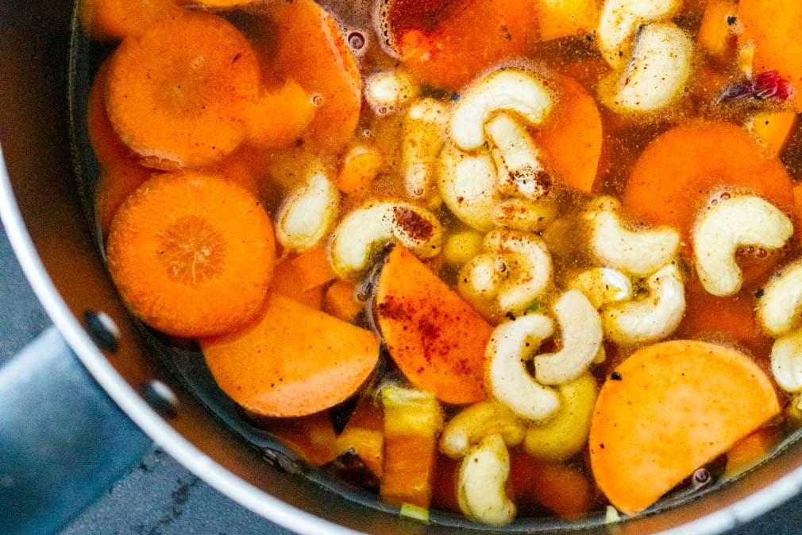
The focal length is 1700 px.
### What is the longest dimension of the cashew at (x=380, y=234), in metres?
0.024

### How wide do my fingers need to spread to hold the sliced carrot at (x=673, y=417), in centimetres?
2.8

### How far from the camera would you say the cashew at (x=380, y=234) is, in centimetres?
35.9

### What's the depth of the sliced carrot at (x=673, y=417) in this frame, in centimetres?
35.8

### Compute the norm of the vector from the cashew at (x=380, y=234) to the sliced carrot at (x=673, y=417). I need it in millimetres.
73

